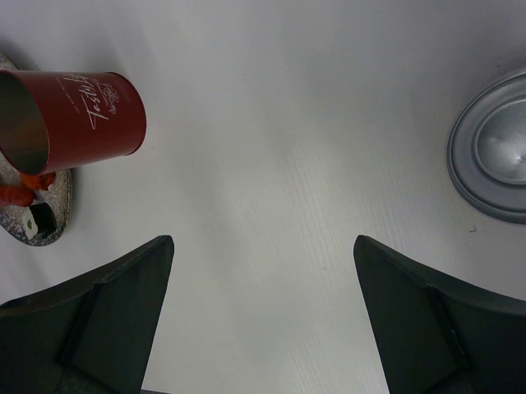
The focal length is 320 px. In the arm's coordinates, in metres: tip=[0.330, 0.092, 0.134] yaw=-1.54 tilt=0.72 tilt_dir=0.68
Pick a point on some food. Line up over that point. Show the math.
Food: pixel (39, 221)
Spot straight below the gripper: (337, 182)
Gap right in the image: about -0.387 m
Gap up in the image: about -0.090 m
Image right, in the arm's axes = (cos(yaw), sin(yaw)) = (cos(-1.54), sin(-1.54)) = (0.031, -1.000)
Image up, in the arm's axes = (-sin(yaw), cos(yaw)) = (1.000, 0.031)
Move = gap right * image right + gap up * image up = -0.387 * (0.031, -1.000) + (-0.090) * (1.000, 0.031) = (-0.102, 0.384) m
Goal = tip + move = (0.330, 0.092) + (-0.102, 0.384) = (0.228, 0.476) m
Length of the move = sqrt((-0.102)^2 + 0.384^2) = 0.397 m
Lined up before moving (within 0.02 m)? 0.397 >= 0.02, so no
